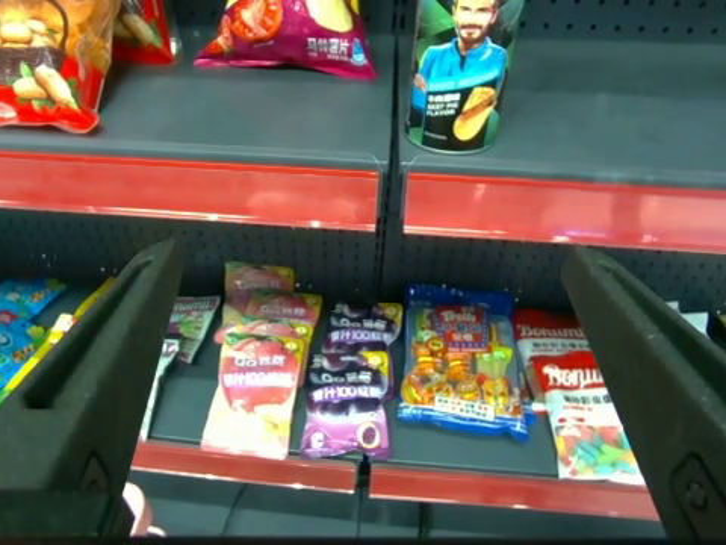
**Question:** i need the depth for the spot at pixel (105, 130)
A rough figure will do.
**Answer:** Close to 356 mm.

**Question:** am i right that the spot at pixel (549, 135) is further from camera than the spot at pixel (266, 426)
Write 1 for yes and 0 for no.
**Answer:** 0

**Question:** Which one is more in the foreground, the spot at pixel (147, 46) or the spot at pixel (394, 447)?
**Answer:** The nearer one is the spot at pixel (147, 46).

